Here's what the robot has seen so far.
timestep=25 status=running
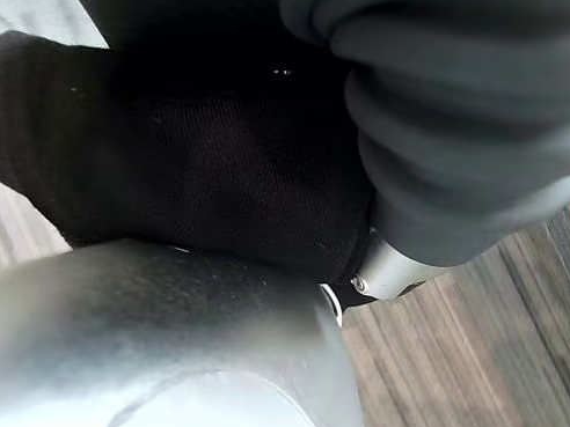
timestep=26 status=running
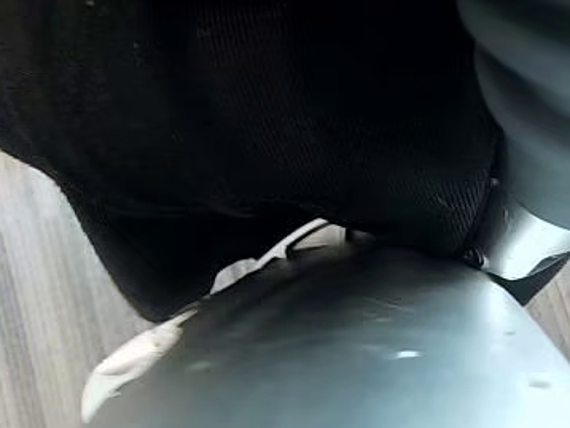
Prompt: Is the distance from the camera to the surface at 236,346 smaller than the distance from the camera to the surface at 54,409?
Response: Yes

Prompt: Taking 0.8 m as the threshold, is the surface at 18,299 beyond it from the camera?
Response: No

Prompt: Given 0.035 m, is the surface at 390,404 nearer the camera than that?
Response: No

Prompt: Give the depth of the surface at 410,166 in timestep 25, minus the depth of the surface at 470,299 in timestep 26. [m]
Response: -0.028

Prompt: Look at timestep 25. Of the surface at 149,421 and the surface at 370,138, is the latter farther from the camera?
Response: No

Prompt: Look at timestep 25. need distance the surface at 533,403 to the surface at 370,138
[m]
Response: 0.822

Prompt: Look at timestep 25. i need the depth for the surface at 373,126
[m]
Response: 0.064

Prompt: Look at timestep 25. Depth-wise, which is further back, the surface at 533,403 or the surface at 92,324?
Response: surface at 533,403

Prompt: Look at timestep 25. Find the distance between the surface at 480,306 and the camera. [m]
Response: 0.653

